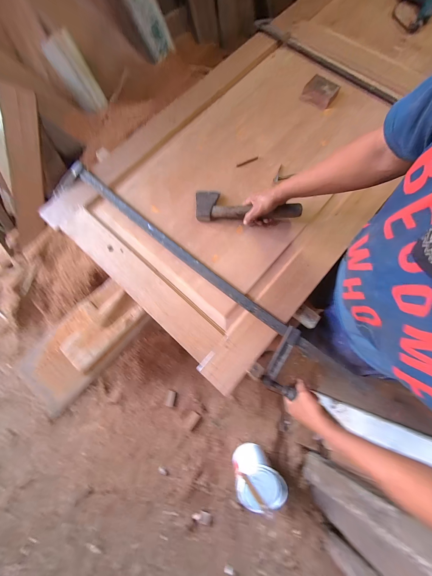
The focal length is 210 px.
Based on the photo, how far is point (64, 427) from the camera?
1.17m

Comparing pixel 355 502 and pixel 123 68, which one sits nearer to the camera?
pixel 355 502

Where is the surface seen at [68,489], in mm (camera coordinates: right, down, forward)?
(-772, 1057, 1125)

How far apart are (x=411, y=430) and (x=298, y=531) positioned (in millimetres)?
800

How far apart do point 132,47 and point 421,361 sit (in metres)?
1.54

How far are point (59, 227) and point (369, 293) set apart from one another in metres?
0.84

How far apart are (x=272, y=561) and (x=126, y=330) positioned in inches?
56.95

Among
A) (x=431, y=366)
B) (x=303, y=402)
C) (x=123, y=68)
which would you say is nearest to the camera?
(x=431, y=366)

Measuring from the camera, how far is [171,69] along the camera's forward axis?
109.4 centimetres

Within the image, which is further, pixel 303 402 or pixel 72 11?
pixel 72 11

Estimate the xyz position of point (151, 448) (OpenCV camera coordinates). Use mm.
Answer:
(-350, 875, 1173)

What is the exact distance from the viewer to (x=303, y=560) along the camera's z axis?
107.7cm

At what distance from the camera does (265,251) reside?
25.63 inches

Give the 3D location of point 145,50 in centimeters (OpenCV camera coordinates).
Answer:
(-33.5, -111.9, 101.4)

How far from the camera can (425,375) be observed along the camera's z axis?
0.24m

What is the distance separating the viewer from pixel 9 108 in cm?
79.7

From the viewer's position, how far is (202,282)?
0.62m

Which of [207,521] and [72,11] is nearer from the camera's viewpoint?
[72,11]

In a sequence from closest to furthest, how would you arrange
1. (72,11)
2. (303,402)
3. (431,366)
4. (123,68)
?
(431,366), (303,402), (72,11), (123,68)

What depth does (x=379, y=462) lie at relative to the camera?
377 mm

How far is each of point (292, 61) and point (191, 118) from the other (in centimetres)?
46.7

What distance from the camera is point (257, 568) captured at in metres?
1.09

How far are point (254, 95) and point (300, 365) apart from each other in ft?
4.33
